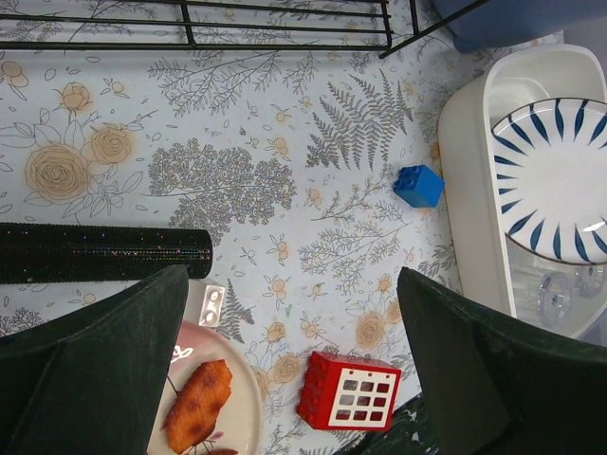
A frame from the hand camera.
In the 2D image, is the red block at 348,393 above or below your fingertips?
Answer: In the 2D image, the red block at 348,393 is below the fingertips.
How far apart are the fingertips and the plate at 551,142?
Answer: It's 0.444 m.
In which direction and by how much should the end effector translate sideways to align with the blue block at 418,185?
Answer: It's 0.129 m right.
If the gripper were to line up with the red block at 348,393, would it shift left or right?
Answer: From what I can see, right.
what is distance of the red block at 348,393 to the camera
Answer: Approximately 0.353 m.
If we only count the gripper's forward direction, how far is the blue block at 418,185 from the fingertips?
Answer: Something like 0.205 m.
